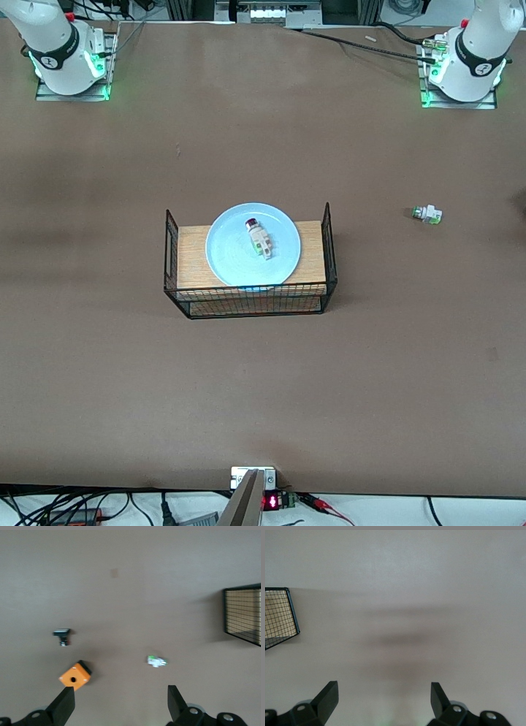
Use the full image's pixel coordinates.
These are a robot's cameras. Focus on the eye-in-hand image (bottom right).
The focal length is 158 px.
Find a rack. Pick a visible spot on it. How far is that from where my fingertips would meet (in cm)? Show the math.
Where the fingertips would meet: pixel (386, 686), depth ≈ 16.4 cm
Rack: pixel (279, 617), depth ≈ 50.3 cm
Ahead = object depth - fingertip depth = 50.3 - 16.4 = 33.9 cm
Right of the fingertips ≈ -36.6 cm
Down from the fingertips ≈ -9.5 cm
Total distance = sqrt(ahead^2 + right^2 + down^2) = sqrt(33.9^2 + (-36.6)^2 + (-9.5)^2) = 50.8 cm
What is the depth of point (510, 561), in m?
0.477
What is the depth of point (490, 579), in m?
0.492
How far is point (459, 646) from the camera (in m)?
0.554
